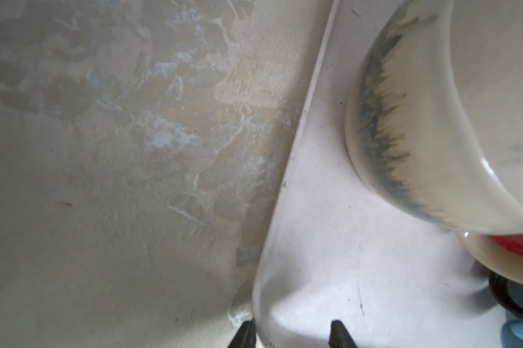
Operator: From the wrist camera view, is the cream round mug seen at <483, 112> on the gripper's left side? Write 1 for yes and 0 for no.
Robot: 0
